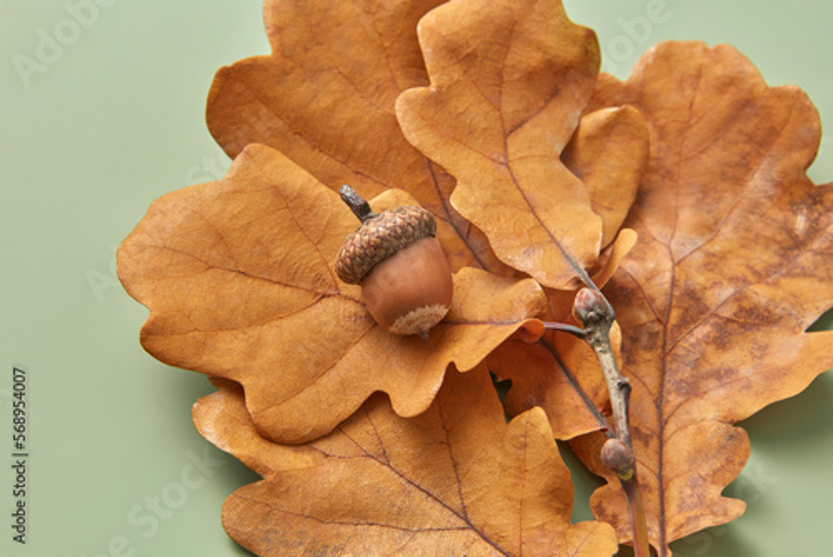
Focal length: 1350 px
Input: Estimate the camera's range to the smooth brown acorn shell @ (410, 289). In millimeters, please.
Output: Depth: 218 mm.
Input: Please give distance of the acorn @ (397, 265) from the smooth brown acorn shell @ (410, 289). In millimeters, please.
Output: 4 mm
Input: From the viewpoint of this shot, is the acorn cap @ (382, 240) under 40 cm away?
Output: Yes
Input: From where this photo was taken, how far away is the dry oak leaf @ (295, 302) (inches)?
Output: Close to 8.9 in.
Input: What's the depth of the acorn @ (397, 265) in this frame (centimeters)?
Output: Roughly 21.9 cm from the viewpoint.
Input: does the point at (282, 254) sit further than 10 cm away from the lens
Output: Yes
